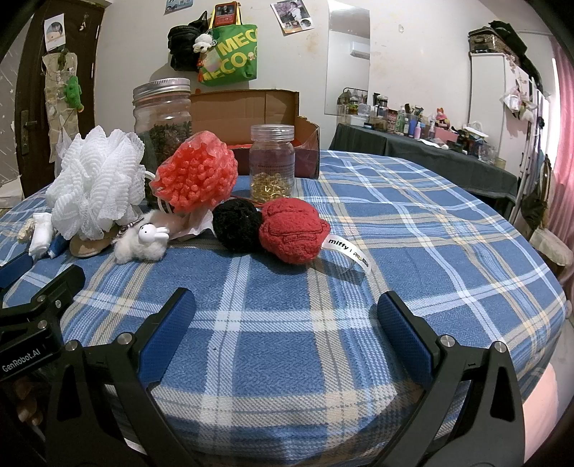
Operator: Find the depth of point x=211, y=118. Give it in centimeters.
Robot: 46.4
Operator: In three-dimensional space, how far apart are point x=264, y=75 and point x=387, y=217 in centimeters?
Robot: 134.6
Operator: Which is nearest the camera out of point x=376, y=281 and point x=264, y=75?
Robot: point x=376, y=281
